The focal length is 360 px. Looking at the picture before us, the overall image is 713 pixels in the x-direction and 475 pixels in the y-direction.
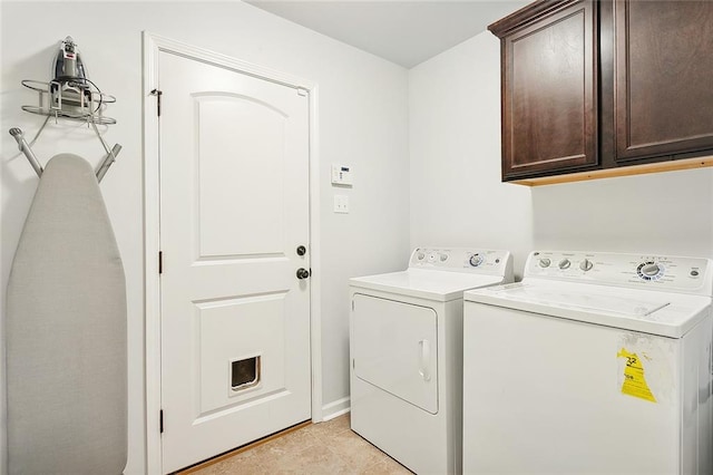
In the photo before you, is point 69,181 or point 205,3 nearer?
point 69,181

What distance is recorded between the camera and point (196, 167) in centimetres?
181

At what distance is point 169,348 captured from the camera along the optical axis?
67.9 inches

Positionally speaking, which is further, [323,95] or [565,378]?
[323,95]

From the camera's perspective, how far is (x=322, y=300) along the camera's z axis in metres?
2.28

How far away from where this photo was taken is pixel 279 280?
209 centimetres

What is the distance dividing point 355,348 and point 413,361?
46cm

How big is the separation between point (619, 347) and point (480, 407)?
1.97 feet

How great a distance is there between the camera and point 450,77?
2.46 m

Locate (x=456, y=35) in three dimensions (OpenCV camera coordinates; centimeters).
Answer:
(64, -129, 228)

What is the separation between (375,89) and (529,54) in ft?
3.78

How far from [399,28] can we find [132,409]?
98.5 inches

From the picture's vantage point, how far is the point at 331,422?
2.24 m

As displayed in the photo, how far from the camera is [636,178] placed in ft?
5.38

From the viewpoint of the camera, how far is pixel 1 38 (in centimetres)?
134

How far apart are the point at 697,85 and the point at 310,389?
7.50 feet

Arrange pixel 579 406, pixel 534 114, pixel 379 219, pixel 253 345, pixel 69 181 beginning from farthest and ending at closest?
pixel 379 219, pixel 253 345, pixel 534 114, pixel 69 181, pixel 579 406

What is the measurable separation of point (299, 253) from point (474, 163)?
126 cm

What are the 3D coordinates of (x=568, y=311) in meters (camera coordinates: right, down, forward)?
(0.71, 0.25, 1.19)

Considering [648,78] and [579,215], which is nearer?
[648,78]

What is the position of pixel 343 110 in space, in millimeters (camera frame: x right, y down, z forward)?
(-86, -844, 2389)

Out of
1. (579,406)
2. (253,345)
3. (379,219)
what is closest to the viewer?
(579,406)

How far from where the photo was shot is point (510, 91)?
68.4 inches
